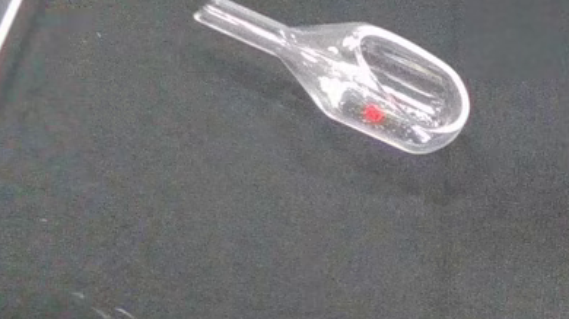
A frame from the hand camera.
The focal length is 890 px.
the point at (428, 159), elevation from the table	0.0 cm.
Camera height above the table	23.9 cm.
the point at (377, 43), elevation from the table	2.5 cm.
